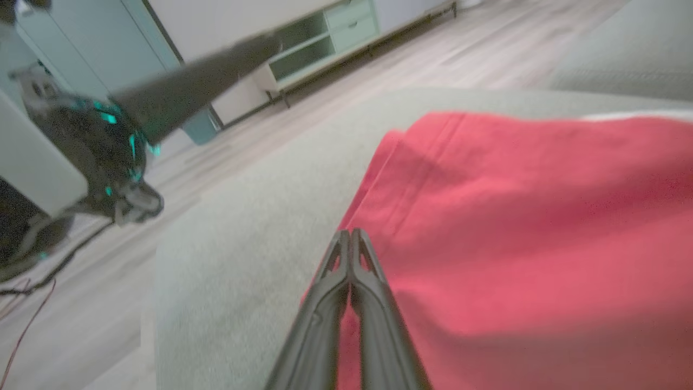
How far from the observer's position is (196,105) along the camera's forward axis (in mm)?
116

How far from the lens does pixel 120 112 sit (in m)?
0.102

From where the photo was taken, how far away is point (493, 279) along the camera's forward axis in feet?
0.329

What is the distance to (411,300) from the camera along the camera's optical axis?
105 mm

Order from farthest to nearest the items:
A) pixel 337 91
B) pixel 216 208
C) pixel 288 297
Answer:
pixel 337 91, pixel 216 208, pixel 288 297

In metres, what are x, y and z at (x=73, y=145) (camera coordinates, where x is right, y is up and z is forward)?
(-0.107, 0.028, 0.099)

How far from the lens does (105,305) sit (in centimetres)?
86.4

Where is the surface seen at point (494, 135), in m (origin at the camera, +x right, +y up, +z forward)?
(0.068, 0.038, 0.123)

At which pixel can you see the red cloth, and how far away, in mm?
(514, 227), 105 mm

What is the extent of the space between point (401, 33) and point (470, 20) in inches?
26.75

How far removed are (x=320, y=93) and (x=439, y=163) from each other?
2086 millimetres

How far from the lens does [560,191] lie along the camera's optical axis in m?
0.103

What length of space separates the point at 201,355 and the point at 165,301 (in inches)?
4.03

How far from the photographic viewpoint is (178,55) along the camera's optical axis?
1.776 m

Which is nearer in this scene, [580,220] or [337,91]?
[580,220]

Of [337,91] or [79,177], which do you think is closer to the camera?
[79,177]

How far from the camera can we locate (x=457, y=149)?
0.123 metres

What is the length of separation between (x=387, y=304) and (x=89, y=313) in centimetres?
122.2
